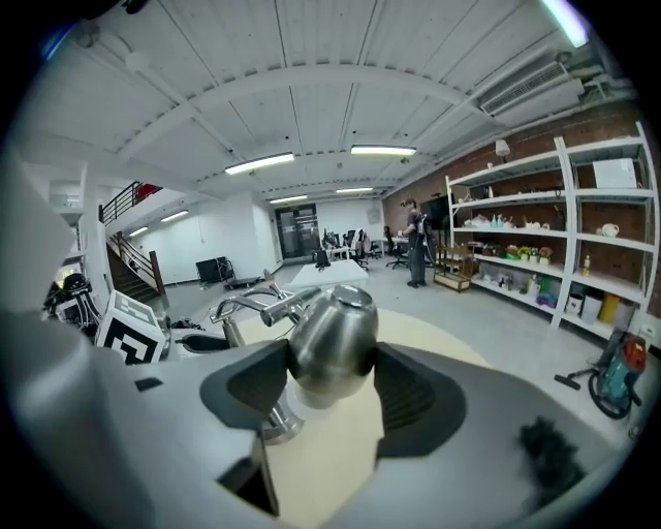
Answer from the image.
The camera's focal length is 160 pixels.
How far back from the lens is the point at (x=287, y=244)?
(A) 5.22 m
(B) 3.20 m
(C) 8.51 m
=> A
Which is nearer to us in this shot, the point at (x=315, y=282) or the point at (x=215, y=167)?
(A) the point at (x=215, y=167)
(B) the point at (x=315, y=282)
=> B
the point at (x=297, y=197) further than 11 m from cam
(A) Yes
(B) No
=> B
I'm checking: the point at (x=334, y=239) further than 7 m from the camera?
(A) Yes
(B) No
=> B
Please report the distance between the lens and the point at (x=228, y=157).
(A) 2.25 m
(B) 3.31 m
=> A
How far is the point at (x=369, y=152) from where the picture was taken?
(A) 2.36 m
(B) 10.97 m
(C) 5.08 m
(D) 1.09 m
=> A
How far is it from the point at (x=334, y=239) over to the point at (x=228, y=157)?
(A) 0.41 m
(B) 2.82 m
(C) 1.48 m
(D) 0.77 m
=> B
